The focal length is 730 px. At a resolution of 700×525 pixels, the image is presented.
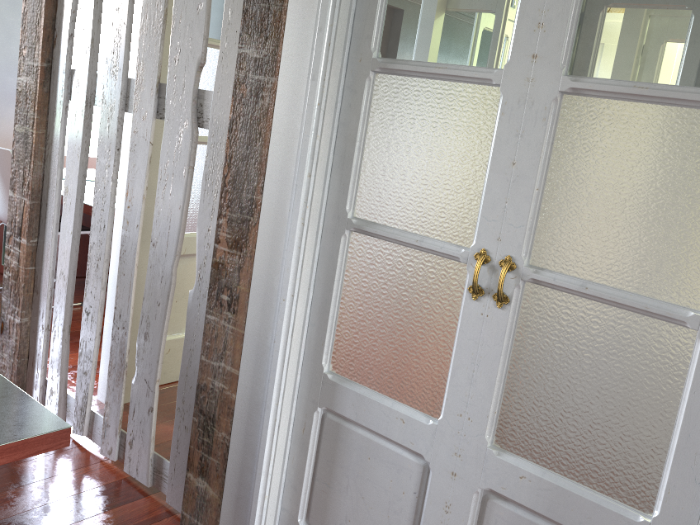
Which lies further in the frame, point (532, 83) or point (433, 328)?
point (433, 328)

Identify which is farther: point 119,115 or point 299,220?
point 119,115

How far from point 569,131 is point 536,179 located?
0.12 metres

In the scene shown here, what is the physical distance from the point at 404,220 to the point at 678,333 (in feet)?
2.23

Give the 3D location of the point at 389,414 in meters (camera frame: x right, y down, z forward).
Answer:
(0.10, 0.39, 1.87)

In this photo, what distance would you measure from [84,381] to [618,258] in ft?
6.77

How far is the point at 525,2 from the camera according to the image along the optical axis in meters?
1.56

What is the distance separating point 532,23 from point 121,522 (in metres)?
1.94

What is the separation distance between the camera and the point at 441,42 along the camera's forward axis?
1.72 m

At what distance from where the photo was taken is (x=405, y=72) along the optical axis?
1779 millimetres

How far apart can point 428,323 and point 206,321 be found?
766 millimetres

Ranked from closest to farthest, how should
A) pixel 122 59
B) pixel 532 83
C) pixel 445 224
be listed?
pixel 532 83 → pixel 445 224 → pixel 122 59

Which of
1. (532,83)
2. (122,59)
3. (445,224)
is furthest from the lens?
(122,59)

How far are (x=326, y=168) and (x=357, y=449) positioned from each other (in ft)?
2.46

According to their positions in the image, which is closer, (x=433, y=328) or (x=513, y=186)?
(x=513, y=186)

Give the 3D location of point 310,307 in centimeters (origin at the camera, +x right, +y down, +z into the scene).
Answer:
(-11, 12, 202)

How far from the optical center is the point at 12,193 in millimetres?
2953

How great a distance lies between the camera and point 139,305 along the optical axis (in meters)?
3.14

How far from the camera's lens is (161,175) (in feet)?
7.87

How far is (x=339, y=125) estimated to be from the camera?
1909mm

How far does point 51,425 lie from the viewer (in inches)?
55.0

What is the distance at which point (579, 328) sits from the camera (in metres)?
1.56

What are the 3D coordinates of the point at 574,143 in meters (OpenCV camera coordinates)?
(0.47, -0.25, 1.53)
